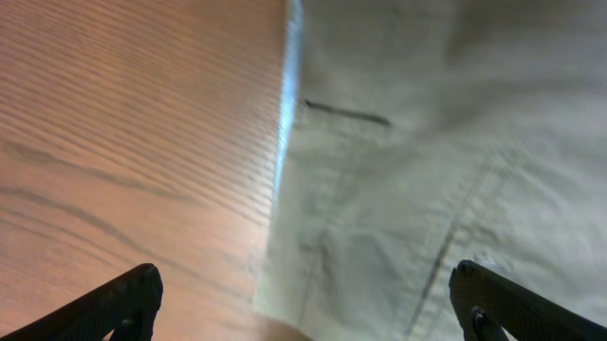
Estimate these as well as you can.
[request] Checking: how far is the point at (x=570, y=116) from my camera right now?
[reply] about 15.4 cm
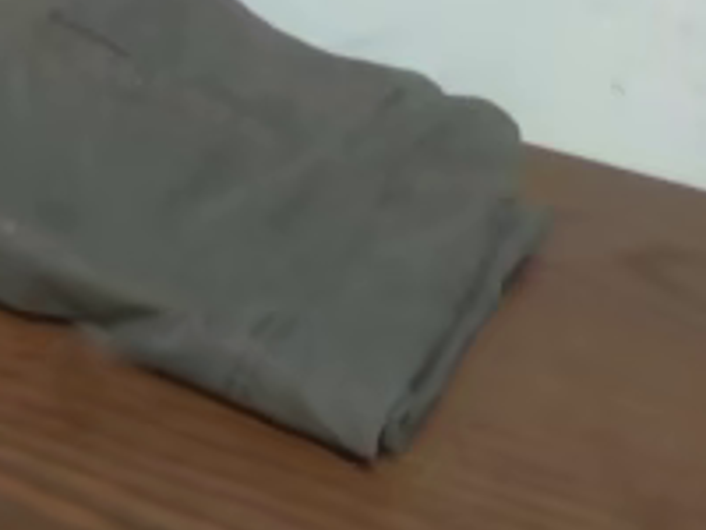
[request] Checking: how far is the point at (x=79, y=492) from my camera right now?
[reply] about 33.9 cm
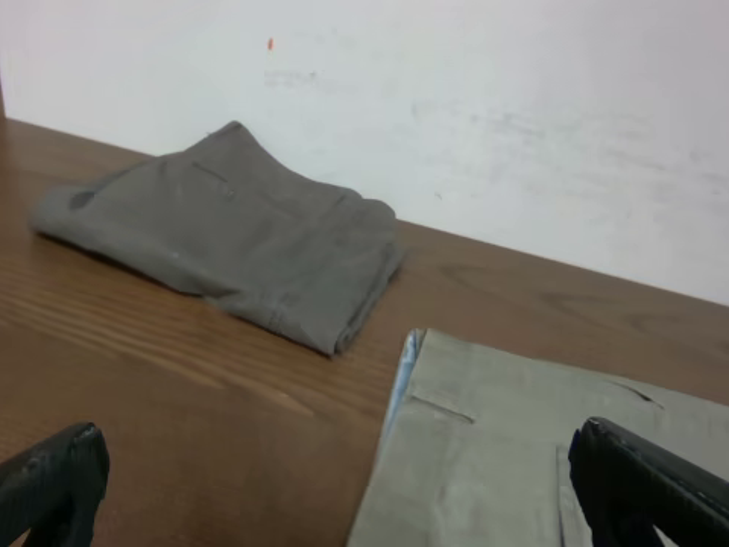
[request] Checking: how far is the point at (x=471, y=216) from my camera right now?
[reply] about 59.8 cm
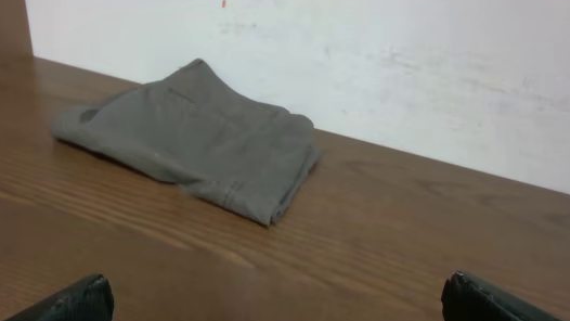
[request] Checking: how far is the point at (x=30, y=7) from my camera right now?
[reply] about 58.6 cm
